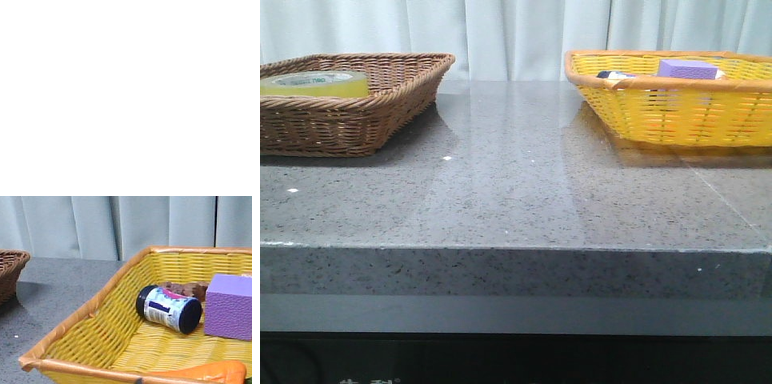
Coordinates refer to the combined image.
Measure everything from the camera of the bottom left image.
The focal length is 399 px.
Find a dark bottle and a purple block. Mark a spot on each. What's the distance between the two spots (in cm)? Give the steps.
Dark bottle: at (167, 307), depth ~ 50.0 cm
Purple block: at (232, 307), depth ~ 47.5 cm
Offset across the image ~ 7.3 cm
Depth offset = 50.0 - 47.5 = 2.5 cm
Total distance = sqrt(offset across the image**2 + depth offset**2) = sqrt(7.3**2 + 2.5**2) = 7.7 cm
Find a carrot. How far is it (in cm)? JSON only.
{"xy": [204, 372], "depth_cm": 36.6}
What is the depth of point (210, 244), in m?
0.755
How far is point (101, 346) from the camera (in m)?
0.455
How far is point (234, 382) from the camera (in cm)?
34.4
